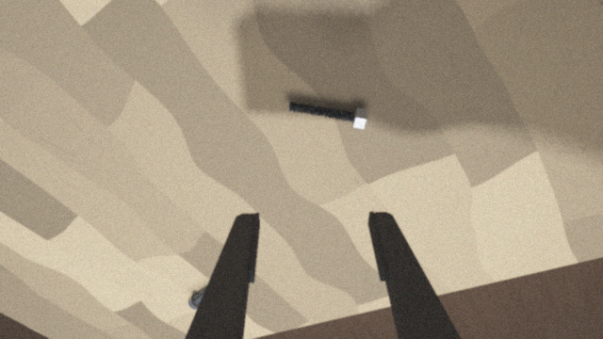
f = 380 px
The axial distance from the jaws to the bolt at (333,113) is 7.0 cm.
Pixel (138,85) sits 12.2 cm from the gripper's fingertips.
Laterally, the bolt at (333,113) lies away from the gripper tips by 1.2 cm to the right.
